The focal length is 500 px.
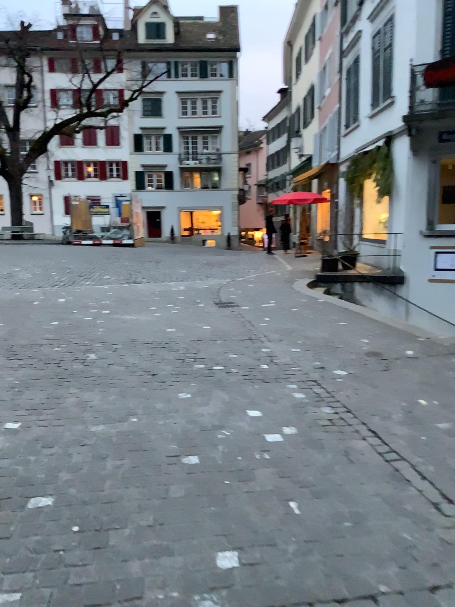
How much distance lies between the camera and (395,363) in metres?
4.61

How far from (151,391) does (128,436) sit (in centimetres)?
85

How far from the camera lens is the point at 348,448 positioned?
2.91 metres

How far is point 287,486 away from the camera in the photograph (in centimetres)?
247

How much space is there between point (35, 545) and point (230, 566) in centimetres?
77

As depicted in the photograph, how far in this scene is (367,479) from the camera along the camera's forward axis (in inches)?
101

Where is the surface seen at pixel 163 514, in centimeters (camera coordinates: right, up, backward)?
(-28, -95, -219)

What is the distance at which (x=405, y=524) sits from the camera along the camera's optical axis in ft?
7.13

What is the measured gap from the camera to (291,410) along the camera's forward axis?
349 centimetres

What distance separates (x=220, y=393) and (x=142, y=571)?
202 centimetres

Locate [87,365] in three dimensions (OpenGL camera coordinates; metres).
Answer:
(-1.23, -0.60, -4.45)

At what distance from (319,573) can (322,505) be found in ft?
1.54

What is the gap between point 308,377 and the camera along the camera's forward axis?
13.9ft

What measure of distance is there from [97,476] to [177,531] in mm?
623

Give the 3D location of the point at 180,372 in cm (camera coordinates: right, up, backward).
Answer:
(-40, -65, -434)

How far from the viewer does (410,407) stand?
351 cm

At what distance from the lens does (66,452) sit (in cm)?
277
